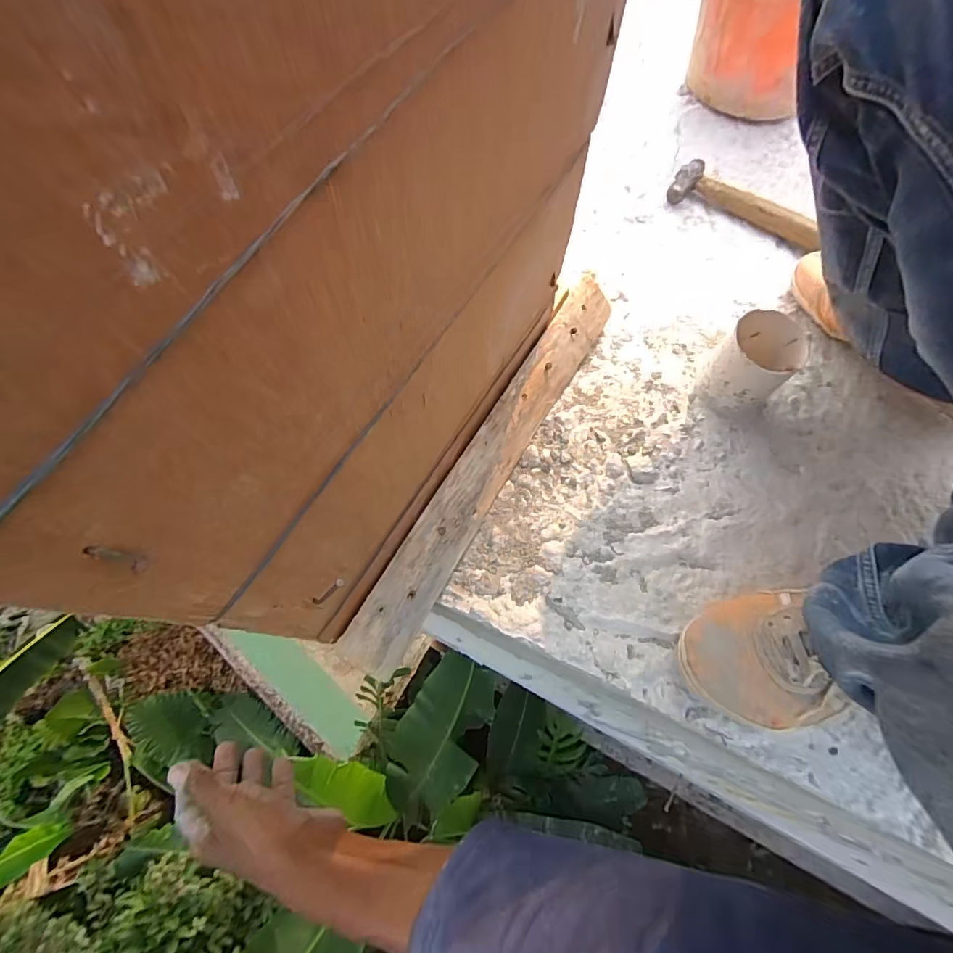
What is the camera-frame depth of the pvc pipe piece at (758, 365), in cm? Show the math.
Edges: (789, 315), (720, 408)
Actual span parallel to the image plane ≈ 12.4 cm
Span in the image = √((789 − 720)² + (408 − 315)²) = 116 px
Focal length ≈ 470 px
Distance from the camera = focal length × actual span / span in the image = 470 × 12.4 / 116 = 50.2 cm
